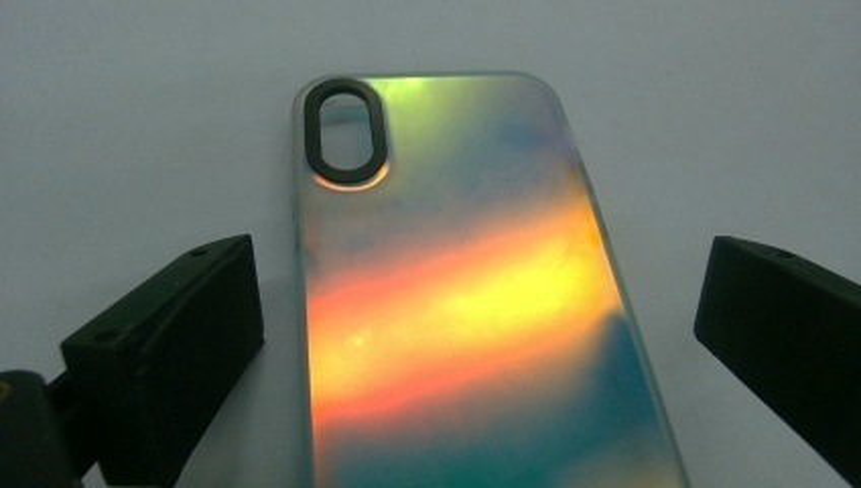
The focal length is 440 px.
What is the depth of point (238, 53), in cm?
13.2
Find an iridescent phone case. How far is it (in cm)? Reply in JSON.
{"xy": [468, 306], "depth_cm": 10.2}
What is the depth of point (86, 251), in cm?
10.1
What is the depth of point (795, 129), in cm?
15.4
